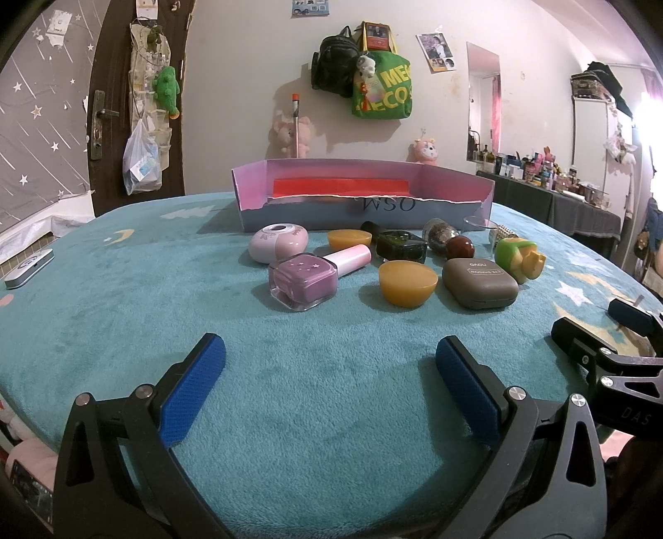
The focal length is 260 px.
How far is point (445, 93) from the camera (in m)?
1.19
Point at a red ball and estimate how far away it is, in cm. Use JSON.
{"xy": [460, 247], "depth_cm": 19.0}
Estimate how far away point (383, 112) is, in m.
1.11
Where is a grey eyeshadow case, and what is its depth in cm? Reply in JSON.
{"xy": [479, 283], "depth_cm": 13.6}
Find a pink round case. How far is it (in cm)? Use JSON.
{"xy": [278, 241], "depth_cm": 19.1}
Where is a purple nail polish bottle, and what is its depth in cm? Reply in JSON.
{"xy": [304, 275], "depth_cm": 14.2}
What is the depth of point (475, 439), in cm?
6.7
